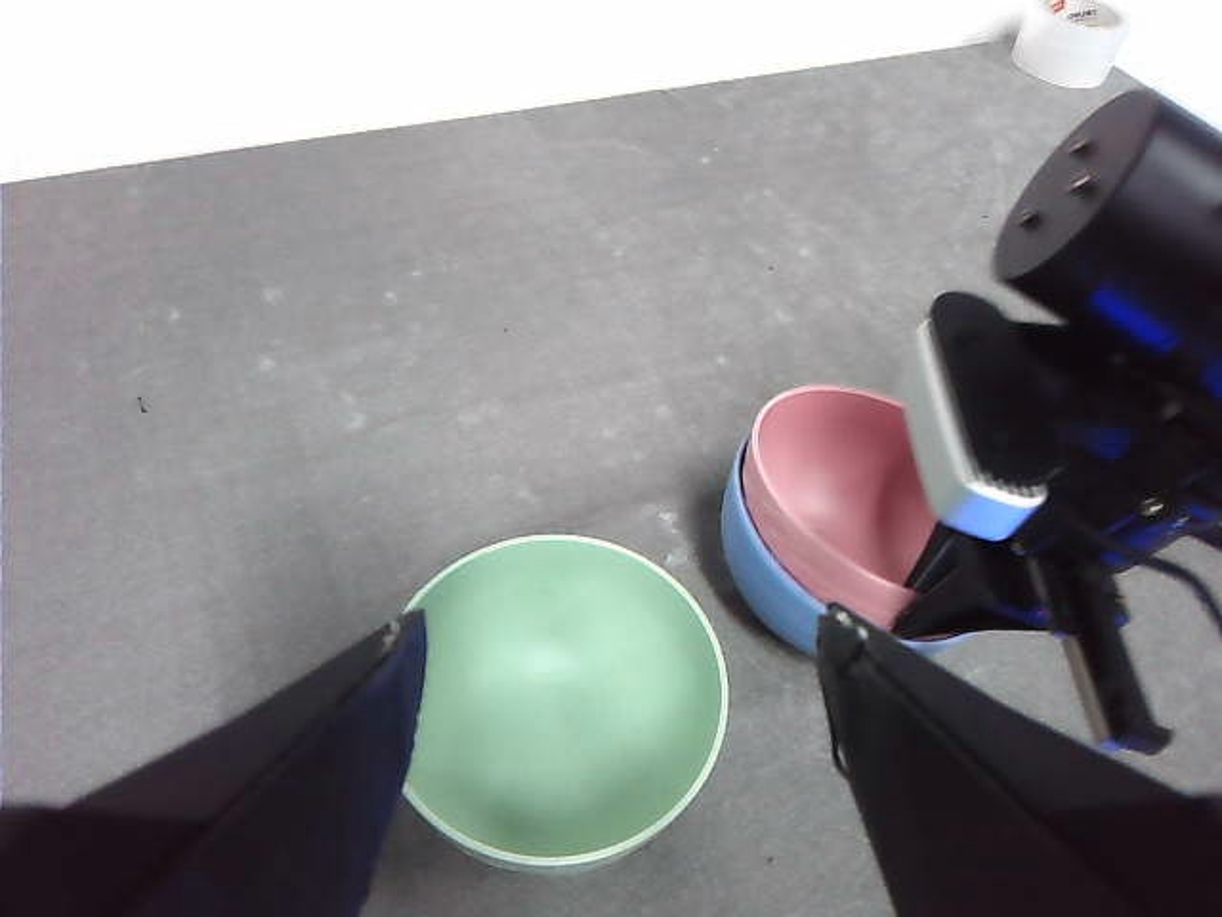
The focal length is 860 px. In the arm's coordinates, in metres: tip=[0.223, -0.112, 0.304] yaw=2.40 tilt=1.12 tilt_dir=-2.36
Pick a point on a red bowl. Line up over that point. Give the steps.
Red bowl: pixel (841, 480)
Spot straight below the gripper: below the image
Offset right in the image: about 0.143 m
Offset up in the image: about 0.257 m
Image right, in the arm's axes = (cos(yaw), sin(yaw)) = (cos(2.40), sin(2.40)) = (-0.737, 0.675)
Image up, in the arm's axes = (-sin(yaw), cos(yaw)) = (-0.675, -0.737)
Move = offset right * image right + offset up * image up = 0.143 * (-0.737, 0.675) + 0.257 * (-0.675, -0.737) = (-0.279, -0.093) m
New position = tip + move = (0.223, -0.112) + (-0.279, -0.093) = (-0.056, -0.205) m
Distance to move = sqrt((-0.279)^2 + (-0.093)^2) = 0.294 m
Lined up before moving (within 0.02 m)? 0.294 >= 0.02, so no
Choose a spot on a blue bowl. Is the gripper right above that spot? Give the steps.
Blue bowl: pixel (755, 575)
Spot straight below the gripper: below the image
Offset right in the image: about 0.083 m
Offset up in the image: about 0.178 m
Image right, in the arm's axes = (cos(yaw), sin(yaw)) = (cos(2.40), sin(2.40)) = (-0.737, 0.675)
Image up, in the arm's axes = (-sin(yaw), cos(yaw)) = (-0.675, -0.737)
Move = offset right * image right + offset up * image up = 0.083 * (-0.737, 0.675) + 0.178 * (-0.675, -0.737) = (-0.181, -0.075) m
New position = tip + move = (0.223, -0.112) + (-0.181, -0.075) = (0.042, -0.187) m
Distance to move = sqrt((-0.181)^2 + (-0.075)^2) = 0.196 m
Lined up (within 0.02 m)? 0.196 >= 0.02, so no
